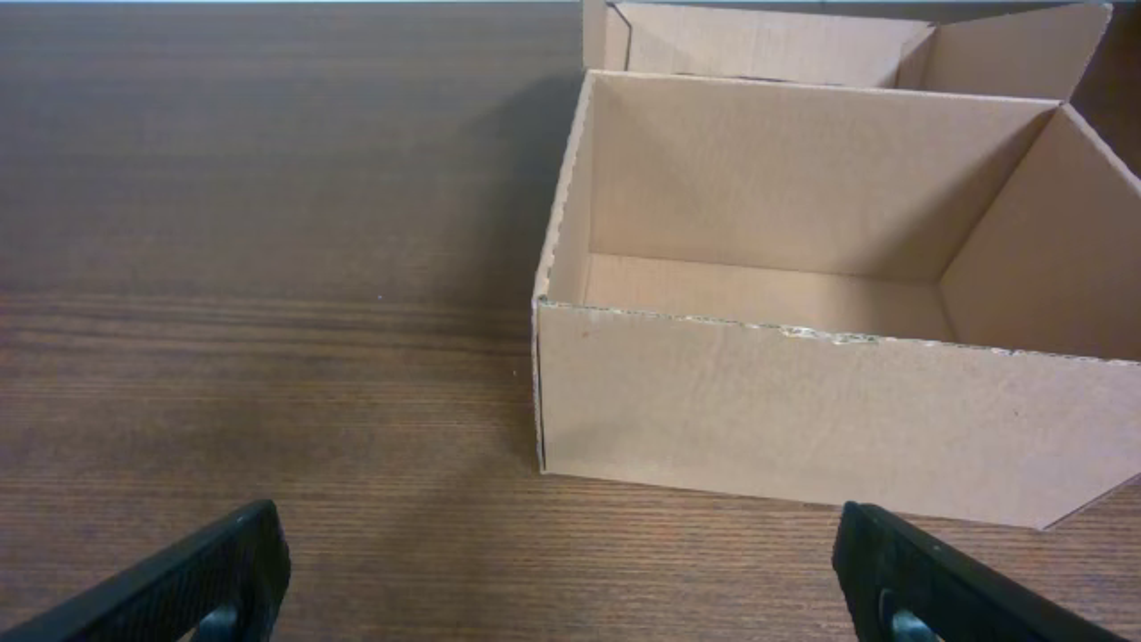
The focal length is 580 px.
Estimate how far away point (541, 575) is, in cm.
20.9
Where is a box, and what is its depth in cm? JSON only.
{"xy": [838, 302], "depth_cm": 29.4}
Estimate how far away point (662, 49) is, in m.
0.36
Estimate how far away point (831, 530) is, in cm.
21.9
